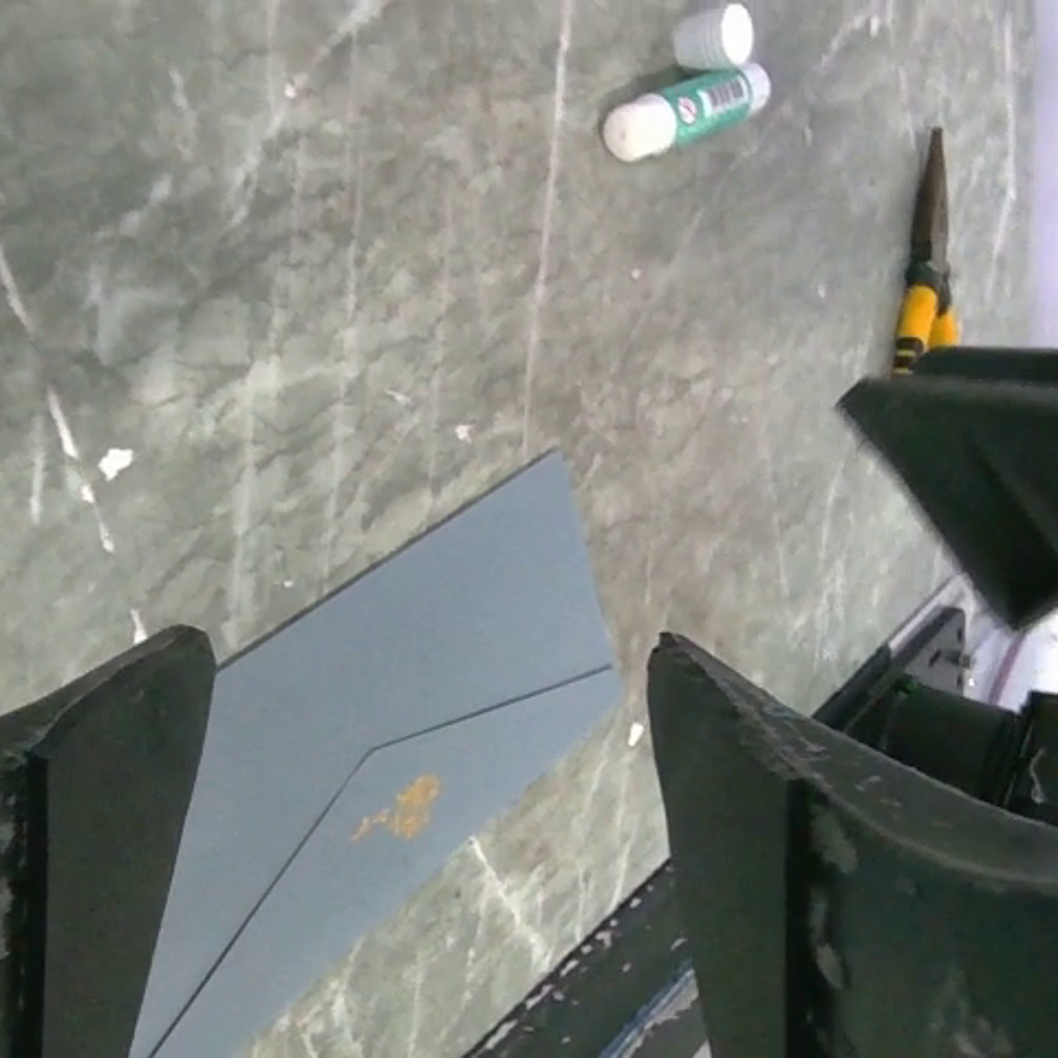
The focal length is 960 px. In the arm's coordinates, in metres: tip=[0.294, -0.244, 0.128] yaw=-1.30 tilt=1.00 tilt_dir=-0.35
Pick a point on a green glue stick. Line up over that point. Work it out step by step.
Green glue stick: pixel (664, 120)
Going straight down, the gripper lands at: (122, 553)
Gap right in the picture: about 0.179 m
Gap up in the picture: about 0.133 m
Picture right, in the arm's axes = (cos(yaw), sin(yaw)) = (cos(-1.30), sin(-1.30)) = (0.267, -0.964)
Picture up, in the arm's axes = (-sin(yaw), cos(yaw)) = (0.964, 0.267)
Move = gap right * picture right + gap up * picture up = 0.179 * (0.267, -0.964) + 0.133 * (0.964, 0.267) = (0.176, -0.137) m
Goal = tip + move = (0.294, -0.244) + (0.176, -0.137) = (0.470, -0.381) m
Distance to move = sqrt(0.176^2 + (-0.137)^2) = 0.223 m
Lined up before the move (within 0.02 m)? 0.223 >= 0.02, so no
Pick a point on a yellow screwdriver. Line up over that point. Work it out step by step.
Yellow screwdriver: pixel (924, 325)
Going straight down, the gripper lands at: (122, 553)
Gap right in the picture: about 0.408 m
Gap up in the picture: about 0.081 m
Picture right, in the arm's axes = (cos(yaw), sin(yaw)) = (cos(-1.30), sin(-1.30)) = (0.267, -0.964)
Picture up, in the arm's axes = (-sin(yaw), cos(yaw)) = (0.964, 0.267)
Move = gap right * picture right + gap up * picture up = 0.408 * (0.267, -0.964) + 0.081 * (0.964, 0.267) = (0.187, -0.372) m
Goal = tip + move = (0.294, -0.244) + (0.187, -0.372) = (0.481, -0.616) m
Distance to move = sqrt(0.187^2 + (-0.372)^2) = 0.416 m
Lined up before the move (within 0.02 m)? 0.416 >= 0.02, so no
